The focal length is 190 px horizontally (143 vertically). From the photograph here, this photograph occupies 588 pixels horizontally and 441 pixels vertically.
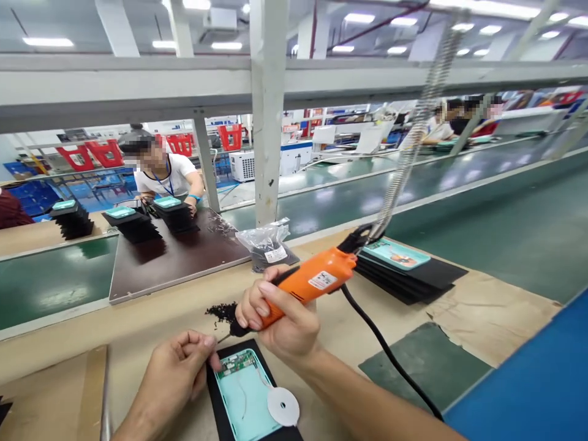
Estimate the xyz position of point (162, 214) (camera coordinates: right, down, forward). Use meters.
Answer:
(-0.464, -0.033, 0.598)

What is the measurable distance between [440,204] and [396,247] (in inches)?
26.34

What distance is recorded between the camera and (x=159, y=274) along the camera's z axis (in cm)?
49.6

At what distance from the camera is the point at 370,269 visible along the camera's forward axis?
516 mm

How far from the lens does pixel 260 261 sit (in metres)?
0.484

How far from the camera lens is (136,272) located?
1.581ft

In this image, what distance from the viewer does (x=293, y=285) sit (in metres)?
0.226

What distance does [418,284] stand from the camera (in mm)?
452

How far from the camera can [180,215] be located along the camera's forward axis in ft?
2.042

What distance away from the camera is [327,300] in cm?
40.6

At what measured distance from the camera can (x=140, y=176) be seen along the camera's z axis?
3.363ft

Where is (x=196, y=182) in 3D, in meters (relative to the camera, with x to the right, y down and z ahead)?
(-0.521, -0.283, 0.966)

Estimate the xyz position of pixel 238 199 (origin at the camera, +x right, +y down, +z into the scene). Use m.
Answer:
(-0.312, -0.167, 1.090)
